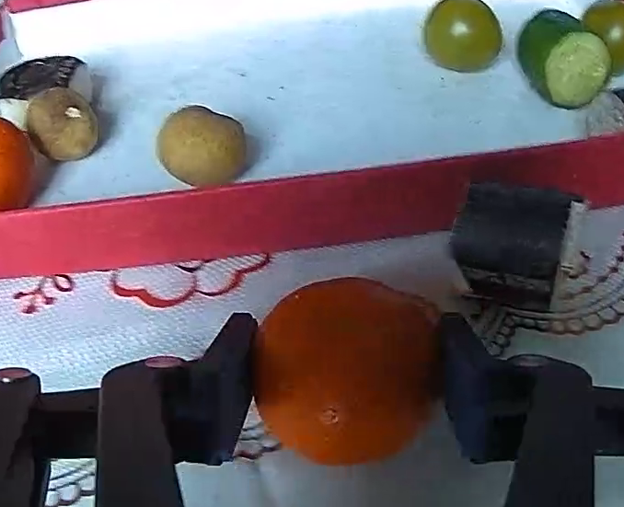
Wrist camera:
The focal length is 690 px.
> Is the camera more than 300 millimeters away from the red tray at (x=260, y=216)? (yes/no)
no
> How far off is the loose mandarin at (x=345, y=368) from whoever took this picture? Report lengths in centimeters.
approximately 12.9 centimeters
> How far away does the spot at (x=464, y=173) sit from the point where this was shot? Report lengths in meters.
approximately 0.193 meters
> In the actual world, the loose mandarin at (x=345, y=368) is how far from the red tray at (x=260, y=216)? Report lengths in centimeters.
approximately 8.0 centimeters
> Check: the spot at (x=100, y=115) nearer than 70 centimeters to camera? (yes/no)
yes
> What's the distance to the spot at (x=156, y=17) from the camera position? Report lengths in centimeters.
approximately 34.0 centimeters
